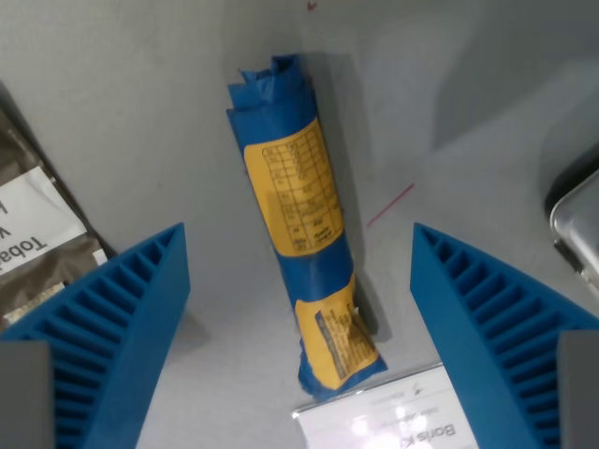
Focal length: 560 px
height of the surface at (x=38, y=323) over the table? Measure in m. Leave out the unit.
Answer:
0.155
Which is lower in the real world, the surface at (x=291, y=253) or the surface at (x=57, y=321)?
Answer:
surface at (x=291, y=253)
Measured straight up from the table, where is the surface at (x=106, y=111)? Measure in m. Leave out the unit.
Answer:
0.000
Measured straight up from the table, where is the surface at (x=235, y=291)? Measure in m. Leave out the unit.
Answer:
0.000
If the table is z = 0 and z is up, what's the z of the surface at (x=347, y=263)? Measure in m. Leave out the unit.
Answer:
0.024
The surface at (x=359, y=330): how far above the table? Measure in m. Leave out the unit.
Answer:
0.022
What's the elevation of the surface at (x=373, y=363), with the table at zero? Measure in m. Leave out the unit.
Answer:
0.021
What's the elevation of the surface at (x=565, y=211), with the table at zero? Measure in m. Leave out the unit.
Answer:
0.019
